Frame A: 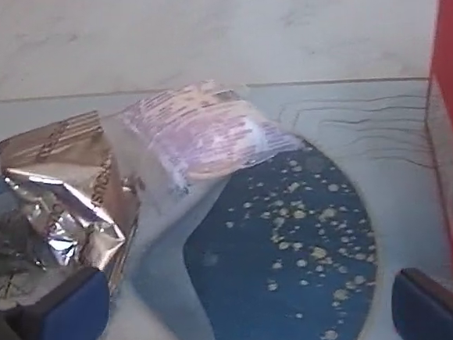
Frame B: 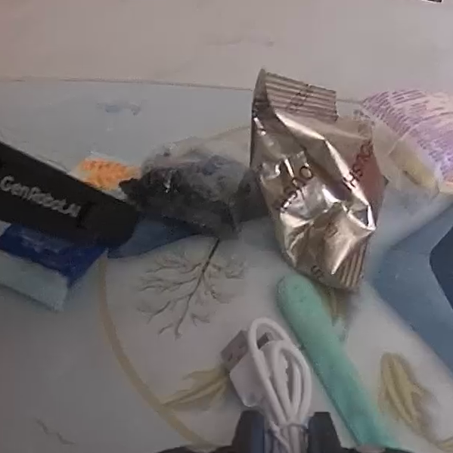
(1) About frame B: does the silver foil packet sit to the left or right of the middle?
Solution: right
